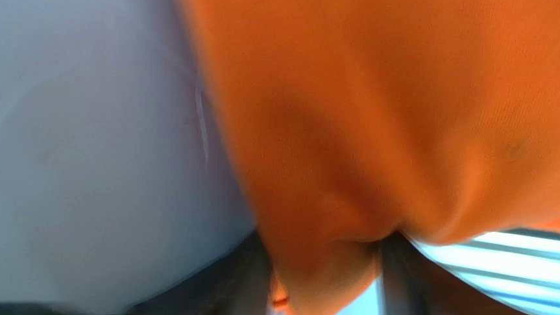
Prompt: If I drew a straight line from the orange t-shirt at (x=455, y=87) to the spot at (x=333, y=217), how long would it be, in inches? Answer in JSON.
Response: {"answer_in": 1.9}

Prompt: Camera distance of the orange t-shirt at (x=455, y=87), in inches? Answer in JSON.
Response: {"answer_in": 4.1}

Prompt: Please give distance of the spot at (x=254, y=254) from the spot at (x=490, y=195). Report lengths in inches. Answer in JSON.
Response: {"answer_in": 2.9}

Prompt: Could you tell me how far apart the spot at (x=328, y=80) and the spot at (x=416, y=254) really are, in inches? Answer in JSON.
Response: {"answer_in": 1.9}

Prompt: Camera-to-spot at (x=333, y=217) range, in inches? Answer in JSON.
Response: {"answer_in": 4.8}

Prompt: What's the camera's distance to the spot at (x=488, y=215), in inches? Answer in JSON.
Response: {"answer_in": 5.0}

